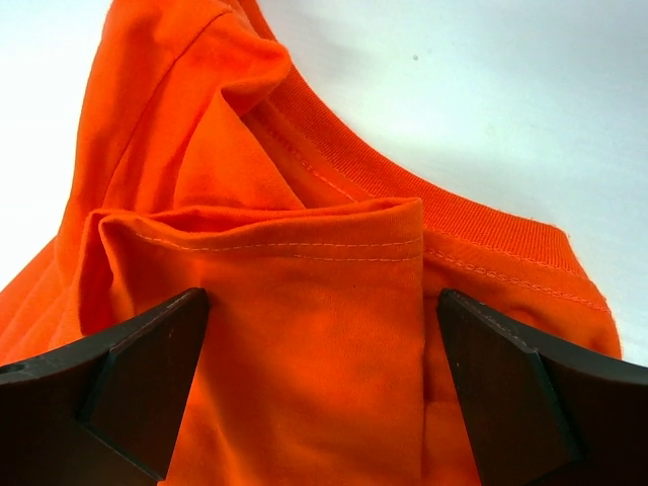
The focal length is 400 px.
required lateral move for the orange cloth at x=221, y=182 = left
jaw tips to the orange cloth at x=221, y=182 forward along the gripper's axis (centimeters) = 2.8
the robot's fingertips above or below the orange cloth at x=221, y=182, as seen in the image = below
